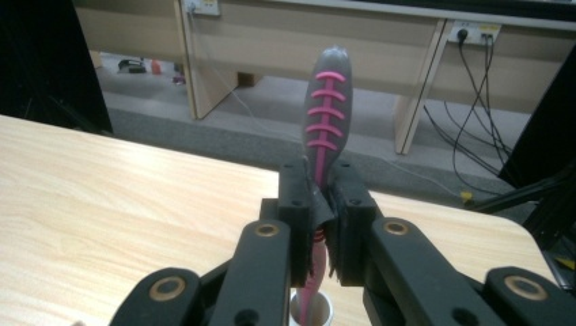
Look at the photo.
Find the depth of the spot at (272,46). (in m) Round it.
Around 1.41 metres.
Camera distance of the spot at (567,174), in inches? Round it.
Around 36 inches.
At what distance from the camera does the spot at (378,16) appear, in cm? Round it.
Around 122 centimetres.
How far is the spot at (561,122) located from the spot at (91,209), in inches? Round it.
Around 49 inches.
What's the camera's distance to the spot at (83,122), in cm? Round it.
Around 130 centimetres.
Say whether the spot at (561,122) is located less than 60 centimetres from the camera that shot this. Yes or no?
No.
